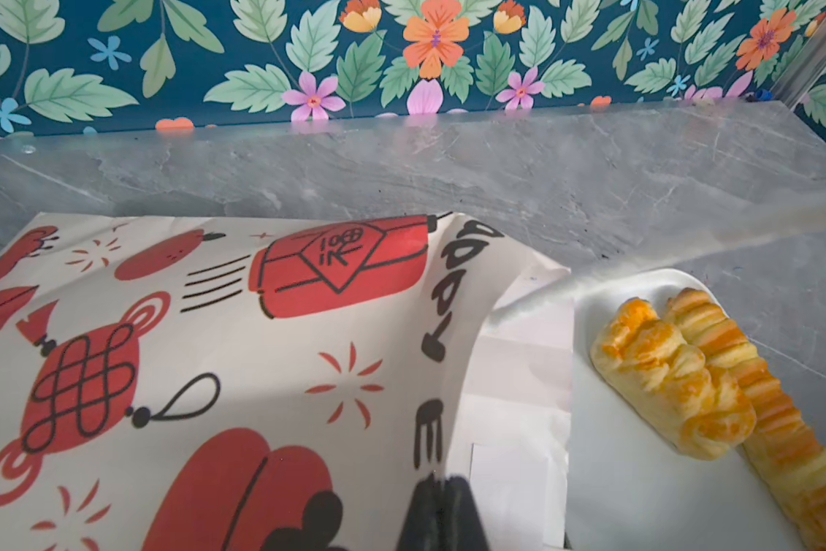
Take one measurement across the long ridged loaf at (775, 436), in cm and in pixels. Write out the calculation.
Real size ≈ 4.7 cm
Edge pixels: (745, 458), (803, 418)
Apparent size = √((803 - 745)² + (458 - 418)²) = 70 px
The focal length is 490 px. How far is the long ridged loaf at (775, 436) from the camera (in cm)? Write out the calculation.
Depth = focal length · real size / apparent size = 490 · 4.7 / 70 = 32.9 cm
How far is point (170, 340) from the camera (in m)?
0.184
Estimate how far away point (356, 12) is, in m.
0.455
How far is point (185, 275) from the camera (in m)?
0.211
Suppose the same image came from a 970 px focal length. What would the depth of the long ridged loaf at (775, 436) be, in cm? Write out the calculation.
Depth = focal length · real size / apparent size = 970 · 4.7 / 70 = 65.1 cm
